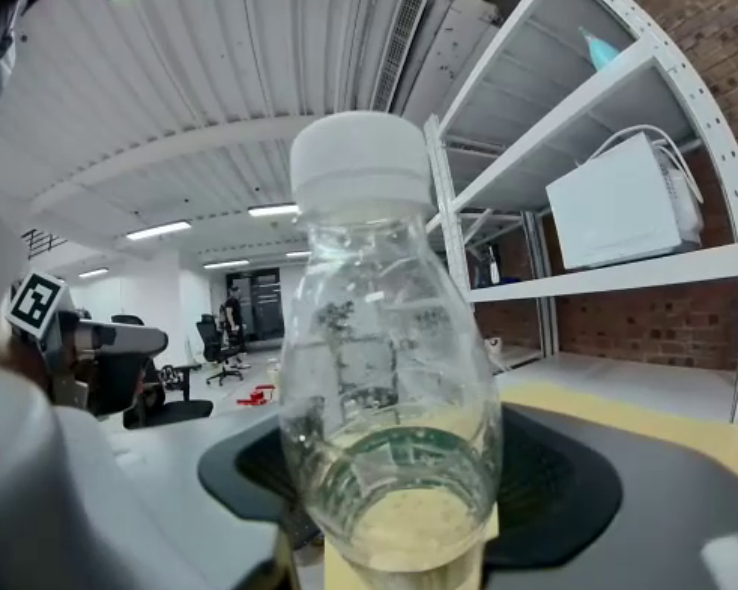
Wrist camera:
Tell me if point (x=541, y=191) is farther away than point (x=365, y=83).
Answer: no
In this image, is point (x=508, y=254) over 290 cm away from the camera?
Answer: no
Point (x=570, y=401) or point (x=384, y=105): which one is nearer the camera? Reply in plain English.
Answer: Looking at point (x=570, y=401) and point (x=384, y=105), what sits nearer the lens is point (x=570, y=401).
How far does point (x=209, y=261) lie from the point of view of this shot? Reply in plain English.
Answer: Point (x=209, y=261) is at a depth of 503 cm.
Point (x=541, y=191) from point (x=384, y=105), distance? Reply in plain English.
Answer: A string stretched from point (x=541, y=191) to point (x=384, y=105) would measure 145 cm.
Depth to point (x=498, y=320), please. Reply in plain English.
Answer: The estimated depth of point (x=498, y=320) from the camera is 158 cm.
